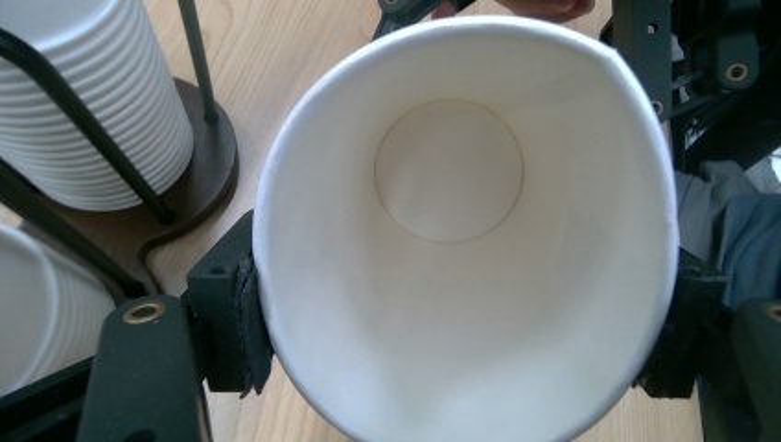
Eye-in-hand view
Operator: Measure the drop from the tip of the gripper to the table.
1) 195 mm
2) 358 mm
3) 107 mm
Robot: 3
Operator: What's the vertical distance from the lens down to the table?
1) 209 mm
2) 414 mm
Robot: 1
